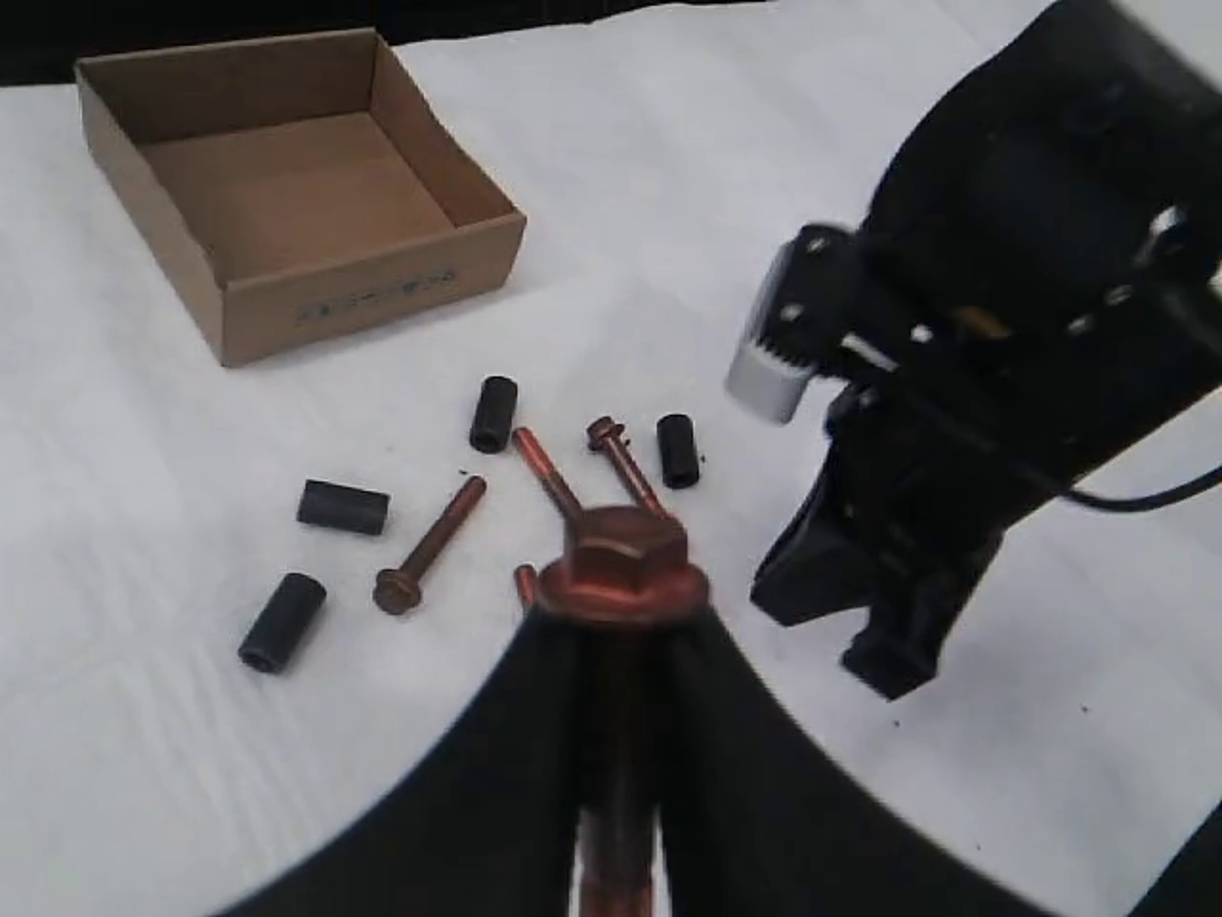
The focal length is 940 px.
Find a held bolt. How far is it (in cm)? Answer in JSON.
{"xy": [617, 566], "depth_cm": 10.2}
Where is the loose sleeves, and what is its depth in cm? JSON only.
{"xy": [344, 509], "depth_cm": 37.4}
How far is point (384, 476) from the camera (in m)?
0.409
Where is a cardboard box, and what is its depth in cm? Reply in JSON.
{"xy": [316, 297], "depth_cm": 40.2}
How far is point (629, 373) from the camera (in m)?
0.492
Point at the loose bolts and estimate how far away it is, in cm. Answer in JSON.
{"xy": [432, 545], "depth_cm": 38.3}
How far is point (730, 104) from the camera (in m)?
0.657
